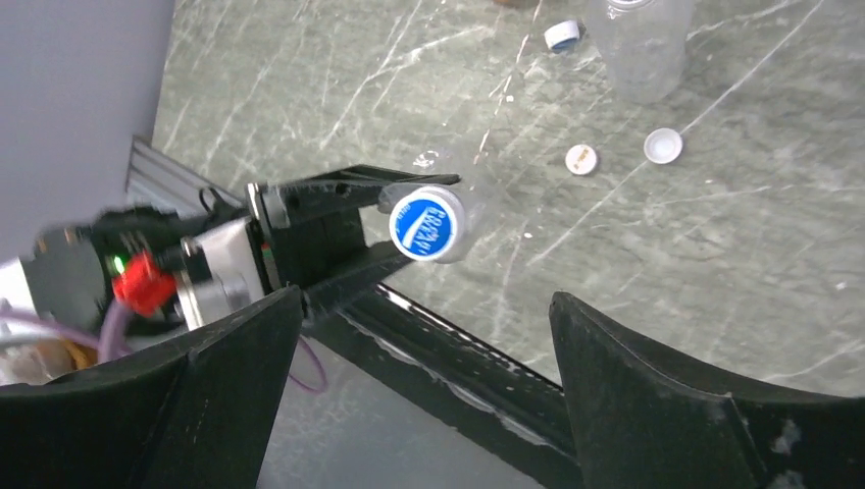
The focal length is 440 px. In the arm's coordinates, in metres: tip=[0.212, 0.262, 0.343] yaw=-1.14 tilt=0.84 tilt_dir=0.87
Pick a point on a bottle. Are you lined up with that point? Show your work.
Bottle: at (638, 28)
Going straight down, the gripper lands at: (577, 220)
Gap right in the picture ≈ 0.055 m
Gap up in the picture ≈ 0.127 m
Picture right, in the arm's axes = (cos(yaw), sin(yaw)) = (cos(-1.14), sin(-1.14)) = (0.418, -0.909)
Picture up, in the arm's axes = (-sin(yaw), cos(yaw)) = (0.909, 0.418)
Move = gap right × picture right + gap up × picture up = 0.055 × (0.418, -0.909) + 0.127 × (0.909, 0.418) = (0.138, 0.003) m
Goal = tip + move = (0.212, 0.262) + (0.138, 0.003) = (0.350, 0.265) m
Distance to move = √(0.138² + 0.003²) = 0.138 m
Lined up (within 0.02 m)? 0.138 ≥ 0.02, so no
